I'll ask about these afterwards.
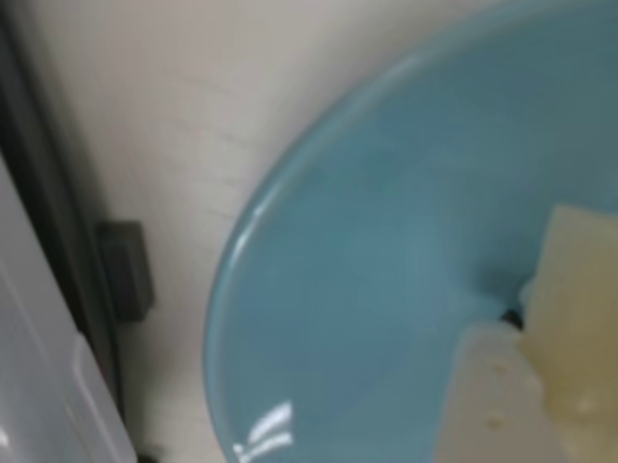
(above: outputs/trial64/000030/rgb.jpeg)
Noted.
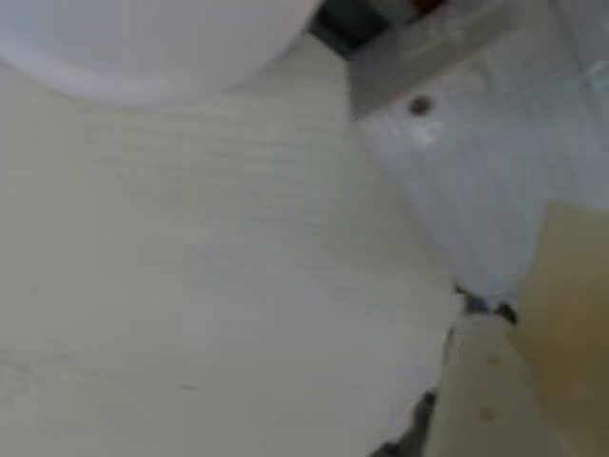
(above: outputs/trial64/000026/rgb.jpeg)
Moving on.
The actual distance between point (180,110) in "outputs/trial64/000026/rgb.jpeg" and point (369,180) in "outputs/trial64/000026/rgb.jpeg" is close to eight centimetres.
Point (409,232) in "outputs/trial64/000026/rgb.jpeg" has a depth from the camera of twenty-seven centimetres.
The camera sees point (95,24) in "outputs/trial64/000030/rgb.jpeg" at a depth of sixteen centimetres.
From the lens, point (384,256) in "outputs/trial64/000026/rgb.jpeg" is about twenty-eight centimetres away.
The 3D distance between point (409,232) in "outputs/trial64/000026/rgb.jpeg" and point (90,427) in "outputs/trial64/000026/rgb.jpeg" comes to twenty centimetres.
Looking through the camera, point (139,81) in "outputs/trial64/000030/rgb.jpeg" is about seventeen centimetres away.
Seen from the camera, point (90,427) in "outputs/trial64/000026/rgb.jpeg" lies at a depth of thirty-two centimetres.
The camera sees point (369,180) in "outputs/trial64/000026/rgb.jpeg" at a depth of twenty-six centimetres.
